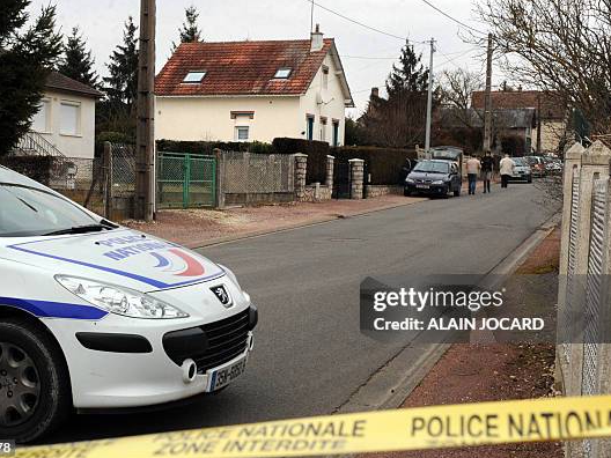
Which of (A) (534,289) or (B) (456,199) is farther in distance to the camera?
(B) (456,199)

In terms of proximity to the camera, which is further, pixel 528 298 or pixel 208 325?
pixel 528 298

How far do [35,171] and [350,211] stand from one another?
32.0 ft

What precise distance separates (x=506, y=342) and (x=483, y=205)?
802 inches

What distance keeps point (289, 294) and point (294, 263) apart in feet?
9.71

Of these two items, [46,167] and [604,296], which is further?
[46,167]

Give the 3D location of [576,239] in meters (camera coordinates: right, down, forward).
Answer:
(1.78, 0.07, 5.12)

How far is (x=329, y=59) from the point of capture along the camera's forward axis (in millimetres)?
42133

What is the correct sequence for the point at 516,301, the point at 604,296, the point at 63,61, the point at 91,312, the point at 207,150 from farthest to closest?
the point at 207,150 → the point at 63,61 → the point at 516,301 → the point at 91,312 → the point at 604,296

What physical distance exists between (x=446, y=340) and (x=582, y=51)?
477 cm

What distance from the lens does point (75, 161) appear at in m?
19.1

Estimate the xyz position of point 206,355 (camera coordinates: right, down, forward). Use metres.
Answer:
(-0.60, 0.76, 4.68)

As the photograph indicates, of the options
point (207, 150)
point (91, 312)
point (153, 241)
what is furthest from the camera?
point (207, 150)

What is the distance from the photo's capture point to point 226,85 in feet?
131

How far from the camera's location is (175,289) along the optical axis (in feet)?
15.4

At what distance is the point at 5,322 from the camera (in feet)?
14.7

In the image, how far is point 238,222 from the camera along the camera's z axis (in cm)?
2001

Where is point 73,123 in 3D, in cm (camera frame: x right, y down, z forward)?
(-1046, -477, 3498)

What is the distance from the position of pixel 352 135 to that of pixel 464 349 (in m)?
47.6

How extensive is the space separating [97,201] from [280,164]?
948cm

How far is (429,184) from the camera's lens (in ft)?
106

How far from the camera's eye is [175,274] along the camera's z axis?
4.86m

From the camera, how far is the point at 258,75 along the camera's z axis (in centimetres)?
3990
